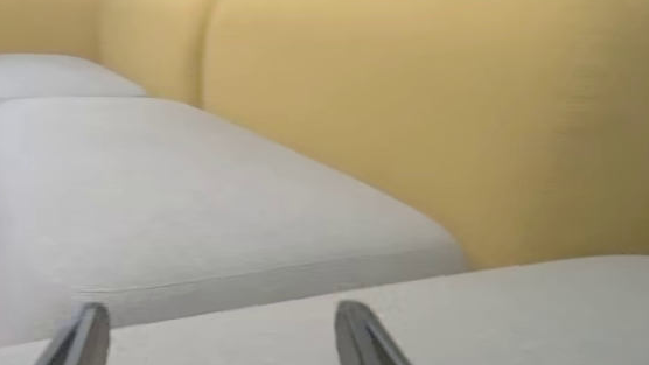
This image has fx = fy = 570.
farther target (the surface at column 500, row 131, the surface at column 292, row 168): surface at column 292, row 168
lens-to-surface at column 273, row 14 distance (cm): 132.0
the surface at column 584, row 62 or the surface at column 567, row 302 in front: surface at column 567, row 302
